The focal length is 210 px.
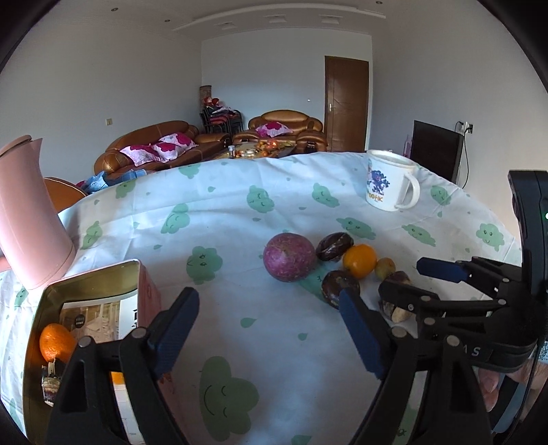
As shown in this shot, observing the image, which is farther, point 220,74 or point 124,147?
point 220,74

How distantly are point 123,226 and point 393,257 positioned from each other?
1.368ft

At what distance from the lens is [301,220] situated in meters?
0.309

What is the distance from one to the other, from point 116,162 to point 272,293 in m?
2.470

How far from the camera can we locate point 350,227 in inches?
11.44

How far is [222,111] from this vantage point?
135.97 inches

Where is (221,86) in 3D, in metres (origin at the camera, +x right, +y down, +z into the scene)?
(-0.971, -3.094, 3.511)

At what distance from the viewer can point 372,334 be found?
0.229ft

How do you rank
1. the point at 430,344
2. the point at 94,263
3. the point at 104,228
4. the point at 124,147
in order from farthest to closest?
the point at 124,147 → the point at 104,228 → the point at 94,263 → the point at 430,344

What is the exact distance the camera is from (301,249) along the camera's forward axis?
19.1 centimetres

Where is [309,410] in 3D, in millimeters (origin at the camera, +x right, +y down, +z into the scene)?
(29, 124, 106)

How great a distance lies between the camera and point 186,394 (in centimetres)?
11.5

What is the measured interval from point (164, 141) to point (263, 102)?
7.345 ft

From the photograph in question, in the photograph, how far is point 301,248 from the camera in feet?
0.629

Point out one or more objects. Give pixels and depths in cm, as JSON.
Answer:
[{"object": "metal tin", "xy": [92, 284], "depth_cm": 16.6}, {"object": "purple fruit", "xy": [289, 257], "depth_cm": 18.8}]

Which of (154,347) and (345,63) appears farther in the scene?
(345,63)

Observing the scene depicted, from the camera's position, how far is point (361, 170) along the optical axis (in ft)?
1.366

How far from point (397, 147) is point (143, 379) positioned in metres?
3.364
